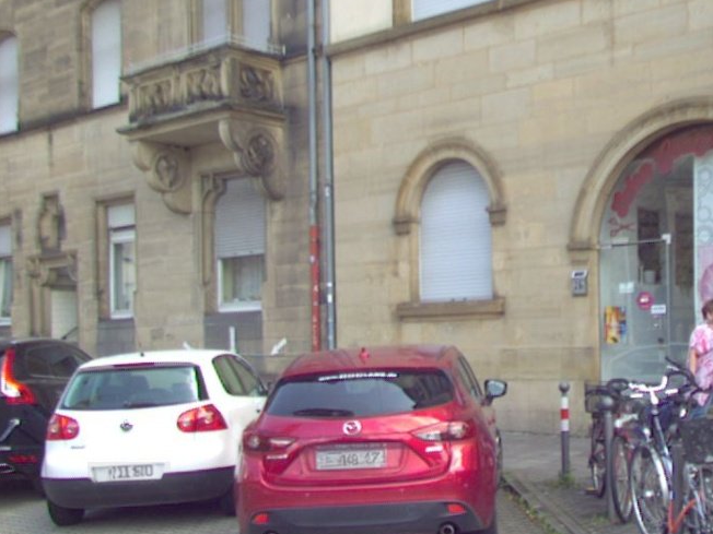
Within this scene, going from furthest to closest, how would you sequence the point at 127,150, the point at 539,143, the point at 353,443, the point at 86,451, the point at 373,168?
1. the point at 127,150
2. the point at 373,168
3. the point at 539,143
4. the point at 86,451
5. the point at 353,443

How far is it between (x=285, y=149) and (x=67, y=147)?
6133 millimetres

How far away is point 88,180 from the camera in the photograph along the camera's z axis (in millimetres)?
20453

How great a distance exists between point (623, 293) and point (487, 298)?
177 cm

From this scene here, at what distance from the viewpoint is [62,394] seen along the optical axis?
9580 millimetres

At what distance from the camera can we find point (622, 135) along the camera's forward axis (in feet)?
41.1

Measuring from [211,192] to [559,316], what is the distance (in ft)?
23.2

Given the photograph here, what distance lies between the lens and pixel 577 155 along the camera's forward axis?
13.0m

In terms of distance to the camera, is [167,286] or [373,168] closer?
[373,168]

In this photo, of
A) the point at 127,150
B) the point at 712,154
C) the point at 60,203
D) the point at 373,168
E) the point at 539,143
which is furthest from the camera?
the point at 60,203

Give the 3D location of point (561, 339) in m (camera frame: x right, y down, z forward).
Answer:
(2.49, 0.85, 13.07)

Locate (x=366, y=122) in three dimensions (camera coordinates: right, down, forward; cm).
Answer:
(16, -196, 1553)

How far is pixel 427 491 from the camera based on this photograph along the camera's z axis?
6719 millimetres

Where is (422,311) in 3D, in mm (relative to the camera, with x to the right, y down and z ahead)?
(904, 591, 14516)

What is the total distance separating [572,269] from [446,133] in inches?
106

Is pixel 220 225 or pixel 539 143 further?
pixel 220 225

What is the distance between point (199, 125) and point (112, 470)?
830 centimetres

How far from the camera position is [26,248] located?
2187 centimetres

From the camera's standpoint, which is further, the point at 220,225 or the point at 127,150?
the point at 127,150

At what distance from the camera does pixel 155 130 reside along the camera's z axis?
1720cm

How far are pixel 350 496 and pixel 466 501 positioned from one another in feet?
2.41

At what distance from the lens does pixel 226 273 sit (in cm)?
1848

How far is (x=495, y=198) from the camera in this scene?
13.8 metres
